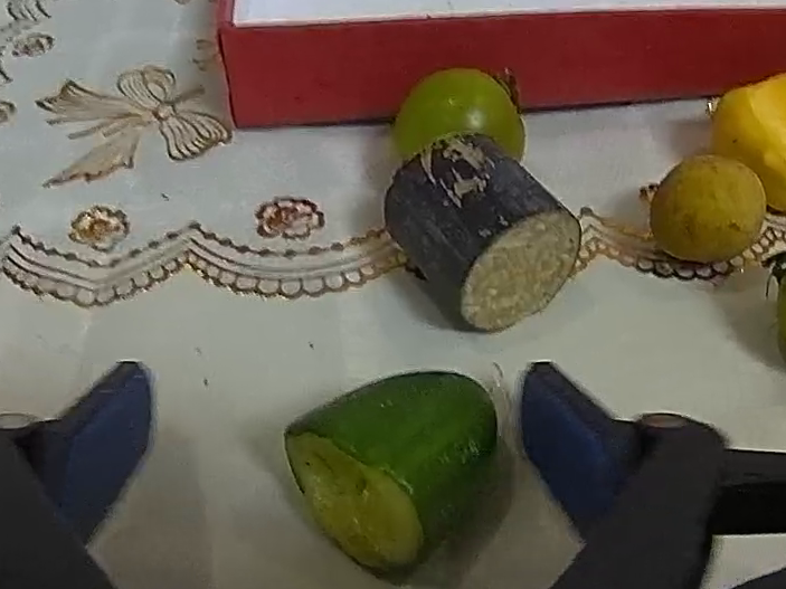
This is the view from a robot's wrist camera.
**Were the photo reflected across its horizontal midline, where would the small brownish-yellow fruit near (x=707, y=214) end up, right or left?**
right

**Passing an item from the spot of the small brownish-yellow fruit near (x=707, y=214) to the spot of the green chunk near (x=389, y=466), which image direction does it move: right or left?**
left

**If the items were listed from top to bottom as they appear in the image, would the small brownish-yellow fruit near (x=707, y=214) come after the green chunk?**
no

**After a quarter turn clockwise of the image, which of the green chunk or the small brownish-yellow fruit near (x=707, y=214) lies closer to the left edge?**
the green chunk

